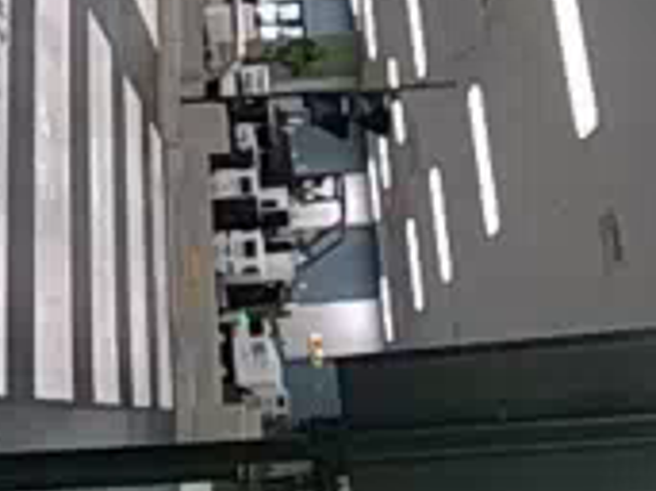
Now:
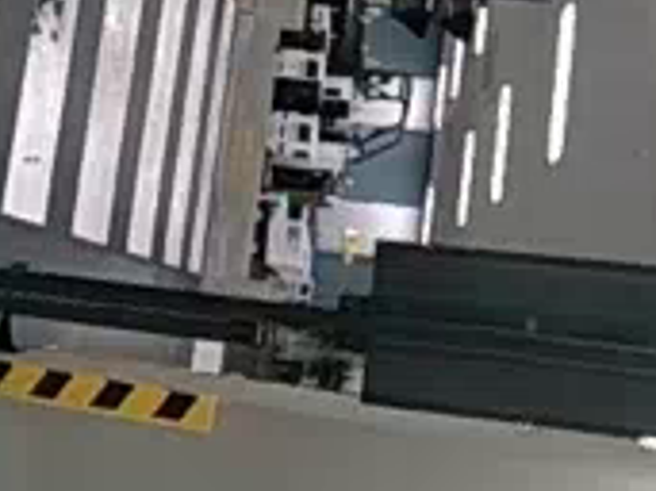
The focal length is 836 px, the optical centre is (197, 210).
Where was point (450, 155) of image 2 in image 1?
[395, 243]
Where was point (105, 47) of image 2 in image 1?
[40, 205]
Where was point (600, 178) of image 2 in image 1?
[539, 244]
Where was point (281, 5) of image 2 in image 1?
[206, 132]
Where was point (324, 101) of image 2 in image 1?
[263, 214]
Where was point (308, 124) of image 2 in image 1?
[252, 239]
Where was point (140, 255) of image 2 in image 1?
[108, 403]
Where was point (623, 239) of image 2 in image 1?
[575, 299]
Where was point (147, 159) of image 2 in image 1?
[100, 305]
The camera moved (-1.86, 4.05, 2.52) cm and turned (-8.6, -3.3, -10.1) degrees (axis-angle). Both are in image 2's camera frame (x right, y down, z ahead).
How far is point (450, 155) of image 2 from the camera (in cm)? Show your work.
Match in image 1: (395, 243)
Lens distortion: small
With the camera's turn undone = (395, 243) rotated by (8.6, 3.3, 10.1) degrees = (449, 157)
Disparity in y = 157 − 155 = 2 px, too small to triangulate
Depth ≈ 922.4 cm
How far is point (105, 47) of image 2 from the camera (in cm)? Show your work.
Match in image 1: (40, 205)
Lens distortion: small
With the camera's turn undone = (40, 205) rotated by (8.6, 3.3, 10.1) degrees = (102, 56)
Disparity in y = 56 − 47 = 9 px, too small to triangulate
Depth ≈ 357.9 cm
